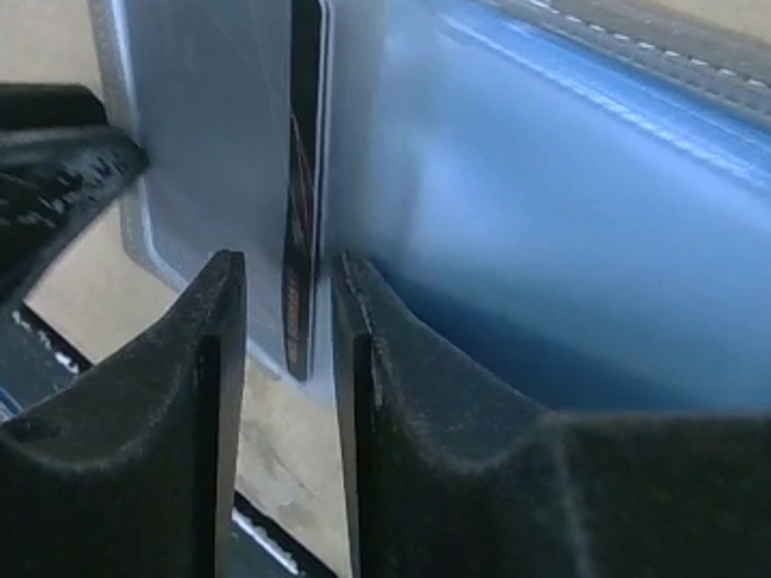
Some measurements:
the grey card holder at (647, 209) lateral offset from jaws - Right: 4.3 centimetres.
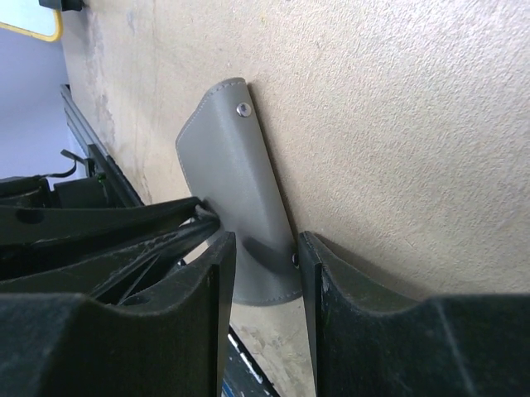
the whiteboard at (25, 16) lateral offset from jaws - Left: 27.1 centimetres.
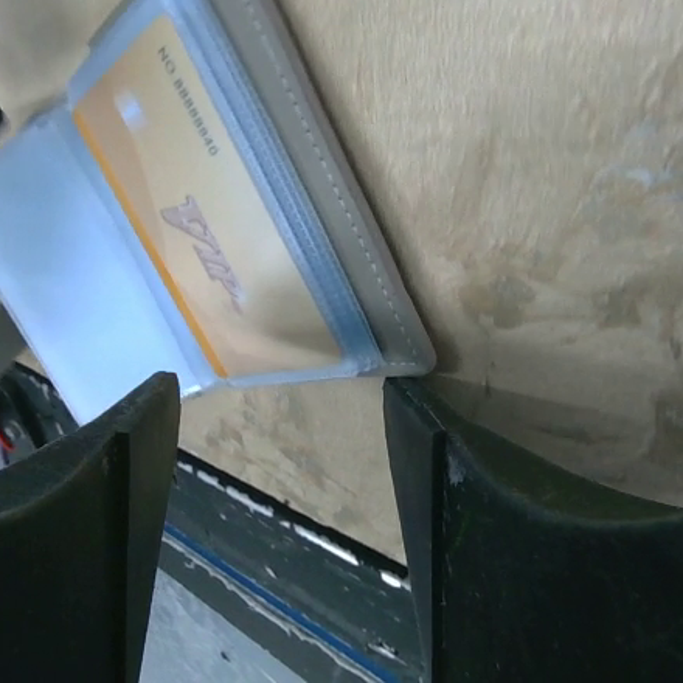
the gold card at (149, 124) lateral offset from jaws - Left: 3.1 centimetres.
